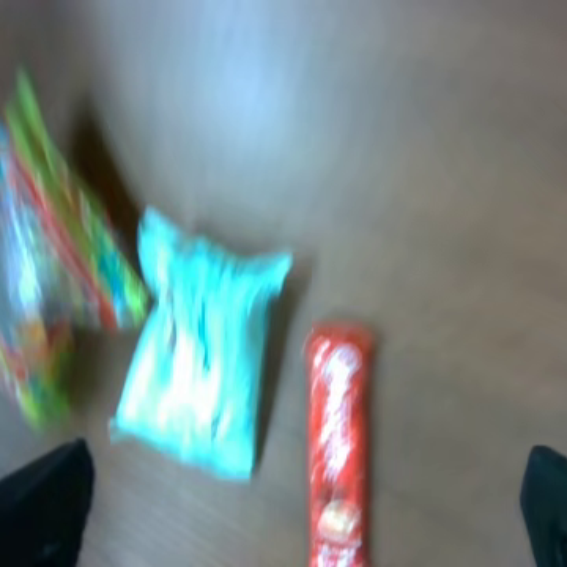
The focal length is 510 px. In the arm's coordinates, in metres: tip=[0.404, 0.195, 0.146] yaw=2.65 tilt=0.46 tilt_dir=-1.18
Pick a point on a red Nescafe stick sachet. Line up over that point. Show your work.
Red Nescafe stick sachet: at (340, 344)
Spot straight below the gripper: (429, 311)
Gap right in the image: about -0.042 m
Gap up in the image: about -0.018 m
Image right, in the arm's axes = (cos(yaw), sin(yaw)) = (cos(2.65), sin(2.65)) = (-0.882, 0.472)
Image up, in the arm's axes = (-sin(yaw), cos(yaw)) = (-0.472, -0.882)
Move = gap right * image right + gap up * image up = -0.042 * (-0.882, 0.472) + (-0.018) * (-0.472, -0.882) = (0.046, -0.004) m
Goal = tip + move = (0.404, 0.195) + (0.046, -0.004) = (0.450, 0.191) m
Length of the move = sqrt(0.046^2 + (-0.004)^2) = 0.046 m
Lined up already (within 0.02 m)? 0.046 >= 0.02, so no
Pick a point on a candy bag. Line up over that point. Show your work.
Candy bag: at (37, 276)
Spot straight below the gripper: (429, 311)
Gap right in the image: about -0.195 m
Gap up in the image: about 0.012 m
Image right, in the arm's axes = (cos(yaw), sin(yaw)) = (cos(2.65), sin(2.65)) = (-0.882, 0.472)
Image up, in the arm's axes = (-sin(yaw), cos(yaw)) = (-0.472, -0.882)
Move = gap right * image right + gap up * image up = -0.195 * (-0.882, 0.472) + 0.012 * (-0.472, -0.882) = (0.166, -0.103) m
Goal = tip + move = (0.404, 0.195) + (0.166, -0.103) = (0.570, 0.092) m
Length of the move = sqrt(0.166^2 + (-0.103)^2) = 0.195 m
Lined up already (within 0.02 m)? 0.195 >= 0.02, so no
